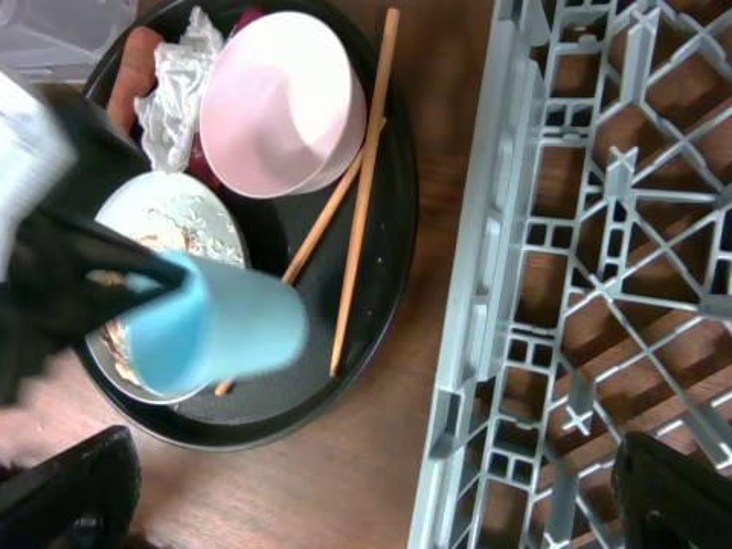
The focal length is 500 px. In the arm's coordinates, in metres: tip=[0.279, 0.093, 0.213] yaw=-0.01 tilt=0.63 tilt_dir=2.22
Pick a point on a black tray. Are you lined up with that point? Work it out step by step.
Black tray: at (273, 403)
Where the gripper would land if lowered vertically: (521, 352)
Error right in the picture ≈ -0.181 m
Error up in the picture ≈ -0.047 m
Picture right, in the arm's axes = (cos(yaw), sin(yaw)) = (cos(-0.01), sin(-0.01)) = (1.000, -0.010)
Picture up, in the arm's axes = (-sin(yaw), cos(yaw)) = (0.010, 1.000)
Move = error right × picture right + error up × picture up = -0.181 × (1.000, -0.010) + (-0.047) × (0.010, 1.000) = (-0.181, -0.045) m
Target = tip + move = (0.279, 0.093) + (-0.181, -0.045) = (0.098, 0.048) m
Distance to move = √((-0.181)² + (-0.045)²) = 0.187 m
Lined up (within 0.02 m)? 0.187 ≥ 0.02, so no
